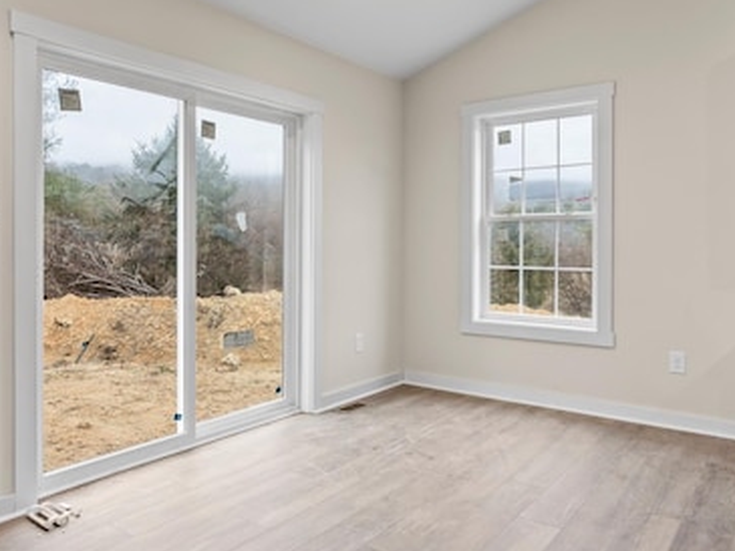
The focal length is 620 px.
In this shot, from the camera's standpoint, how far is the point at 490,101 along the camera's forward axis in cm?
435

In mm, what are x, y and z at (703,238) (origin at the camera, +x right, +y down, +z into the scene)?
(1934, -219, 3651)

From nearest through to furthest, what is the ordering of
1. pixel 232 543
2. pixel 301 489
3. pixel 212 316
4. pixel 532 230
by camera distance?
1. pixel 232 543
2. pixel 301 489
3. pixel 212 316
4. pixel 532 230

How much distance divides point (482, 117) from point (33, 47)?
2.97 metres

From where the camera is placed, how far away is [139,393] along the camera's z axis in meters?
3.10

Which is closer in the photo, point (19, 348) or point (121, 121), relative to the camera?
point (19, 348)

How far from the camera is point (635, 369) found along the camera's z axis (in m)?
3.90

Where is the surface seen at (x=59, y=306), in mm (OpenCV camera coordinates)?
(-1396, 140, 2740)

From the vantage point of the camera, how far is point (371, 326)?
457 centimetres

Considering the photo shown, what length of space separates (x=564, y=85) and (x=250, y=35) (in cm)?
204

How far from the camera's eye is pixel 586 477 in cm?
300

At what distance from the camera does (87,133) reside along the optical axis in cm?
280

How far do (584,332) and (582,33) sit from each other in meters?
1.93

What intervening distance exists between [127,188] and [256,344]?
4.22 feet

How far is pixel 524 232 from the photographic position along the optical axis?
4.39 metres

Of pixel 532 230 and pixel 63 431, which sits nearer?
pixel 63 431

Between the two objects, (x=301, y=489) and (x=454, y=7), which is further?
(x=454, y=7)

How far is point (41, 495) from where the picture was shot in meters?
2.64

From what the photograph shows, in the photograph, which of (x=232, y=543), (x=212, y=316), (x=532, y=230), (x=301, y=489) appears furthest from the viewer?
(x=532, y=230)

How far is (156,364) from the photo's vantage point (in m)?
3.17

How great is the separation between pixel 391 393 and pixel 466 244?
1.22 m

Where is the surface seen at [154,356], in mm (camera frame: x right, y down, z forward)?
(-1104, 419, 3154)

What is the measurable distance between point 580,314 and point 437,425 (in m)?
1.24
